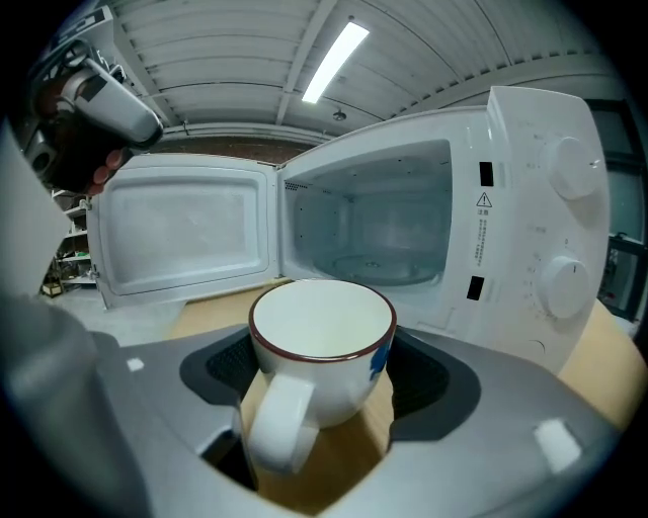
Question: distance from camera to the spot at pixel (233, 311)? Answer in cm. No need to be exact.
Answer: approx. 21 centimetres

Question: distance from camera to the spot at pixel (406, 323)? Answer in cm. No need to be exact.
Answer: approx. 15 centimetres

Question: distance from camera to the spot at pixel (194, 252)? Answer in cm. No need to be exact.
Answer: approx. 21 centimetres

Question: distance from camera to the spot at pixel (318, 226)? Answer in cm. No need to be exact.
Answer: approx. 39 centimetres

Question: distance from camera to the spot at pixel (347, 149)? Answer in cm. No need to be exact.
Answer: approx. 18 centimetres

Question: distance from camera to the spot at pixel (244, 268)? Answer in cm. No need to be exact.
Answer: approx. 27 centimetres

